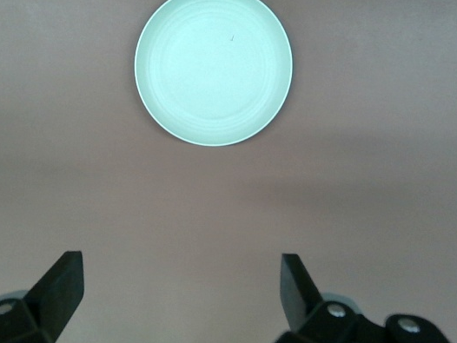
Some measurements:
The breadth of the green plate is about 9 inches.
